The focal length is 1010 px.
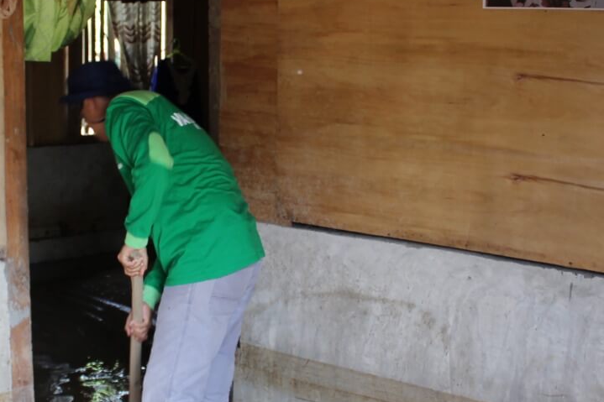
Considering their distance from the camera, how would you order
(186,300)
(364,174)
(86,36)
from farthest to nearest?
(86,36) > (364,174) > (186,300)

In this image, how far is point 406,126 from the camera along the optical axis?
443 centimetres

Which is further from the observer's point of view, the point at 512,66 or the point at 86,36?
the point at 86,36

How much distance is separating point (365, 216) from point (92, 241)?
4841mm

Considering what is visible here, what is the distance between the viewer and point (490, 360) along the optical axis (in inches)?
166

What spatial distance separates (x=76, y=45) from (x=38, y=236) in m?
2.26

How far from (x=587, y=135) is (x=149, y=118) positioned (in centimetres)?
168

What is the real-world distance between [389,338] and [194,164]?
1.29m

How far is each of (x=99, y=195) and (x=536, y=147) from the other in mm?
5722

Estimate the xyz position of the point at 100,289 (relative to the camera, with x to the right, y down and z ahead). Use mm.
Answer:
(-1515, 669, 7514)

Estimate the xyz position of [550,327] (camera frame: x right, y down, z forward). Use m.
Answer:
(0.97, 0.50, 4.07)

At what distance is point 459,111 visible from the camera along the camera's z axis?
14.0 ft

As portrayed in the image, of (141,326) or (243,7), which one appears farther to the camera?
(243,7)

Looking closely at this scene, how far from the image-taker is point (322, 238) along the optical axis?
4714mm

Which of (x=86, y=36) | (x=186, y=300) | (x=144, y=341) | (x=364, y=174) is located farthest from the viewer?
(x=86, y=36)

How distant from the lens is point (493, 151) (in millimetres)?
4191

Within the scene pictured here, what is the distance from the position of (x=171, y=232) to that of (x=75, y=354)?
8.10ft

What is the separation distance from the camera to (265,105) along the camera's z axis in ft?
16.1

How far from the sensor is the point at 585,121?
13.0 ft

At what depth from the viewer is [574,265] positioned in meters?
4.03

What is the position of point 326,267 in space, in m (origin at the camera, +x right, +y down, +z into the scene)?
(0.11, 0.31, 4.71)

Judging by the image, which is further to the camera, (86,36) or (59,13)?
(86,36)

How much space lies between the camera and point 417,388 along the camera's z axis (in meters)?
4.44
